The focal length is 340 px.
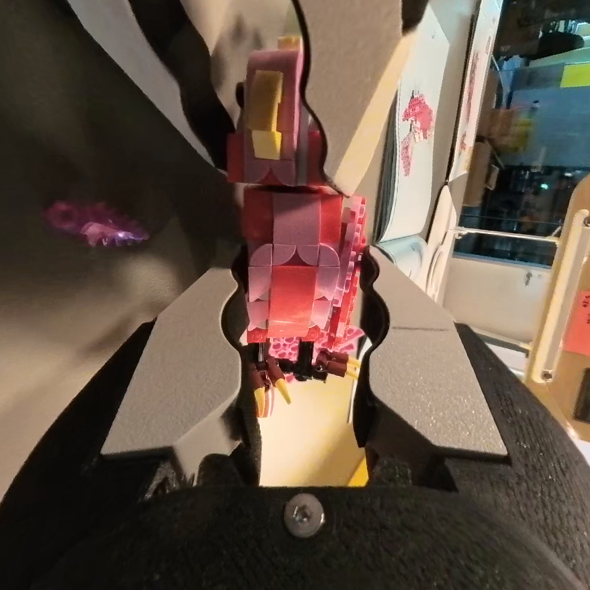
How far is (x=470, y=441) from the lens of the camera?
0.210ft

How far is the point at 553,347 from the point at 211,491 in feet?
1.563

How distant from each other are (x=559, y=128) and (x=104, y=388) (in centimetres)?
579.7

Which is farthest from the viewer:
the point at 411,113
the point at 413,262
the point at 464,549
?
the point at 413,262

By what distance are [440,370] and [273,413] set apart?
15.9 cm

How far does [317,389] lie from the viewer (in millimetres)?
266

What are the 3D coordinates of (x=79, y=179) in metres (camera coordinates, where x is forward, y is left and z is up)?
(0.098, 0.061, 0.033)

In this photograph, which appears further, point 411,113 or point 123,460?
point 411,113

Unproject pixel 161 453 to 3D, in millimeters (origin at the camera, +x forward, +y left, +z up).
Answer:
(65, 24, -29)

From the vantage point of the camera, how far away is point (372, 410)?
0.072 metres

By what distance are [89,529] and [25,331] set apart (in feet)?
0.216

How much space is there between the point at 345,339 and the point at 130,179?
0.106 metres

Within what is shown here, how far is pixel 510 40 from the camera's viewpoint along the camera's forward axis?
334.8 centimetres

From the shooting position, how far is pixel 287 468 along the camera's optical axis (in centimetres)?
25.4

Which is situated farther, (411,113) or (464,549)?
(411,113)

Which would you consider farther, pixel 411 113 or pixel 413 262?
pixel 413 262

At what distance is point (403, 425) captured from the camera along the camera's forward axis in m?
0.067

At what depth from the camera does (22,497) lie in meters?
0.060

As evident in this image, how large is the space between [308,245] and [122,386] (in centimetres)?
6.8

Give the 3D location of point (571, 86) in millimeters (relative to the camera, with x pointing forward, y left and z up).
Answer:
(4114, -3571, 2687)

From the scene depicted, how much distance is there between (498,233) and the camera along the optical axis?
460 millimetres

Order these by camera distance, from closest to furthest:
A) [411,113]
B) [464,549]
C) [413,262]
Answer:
[464,549]
[411,113]
[413,262]

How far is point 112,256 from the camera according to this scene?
112 millimetres
